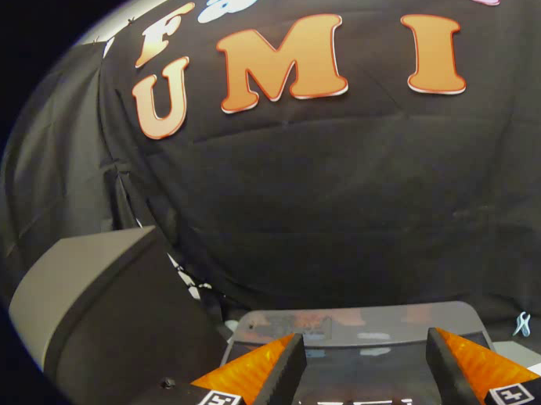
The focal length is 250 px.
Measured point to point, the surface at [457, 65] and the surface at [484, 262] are 78.8 cm apart.
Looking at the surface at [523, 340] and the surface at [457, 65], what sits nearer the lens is the surface at [457, 65].
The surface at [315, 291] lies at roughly 96.1 cm from the camera.
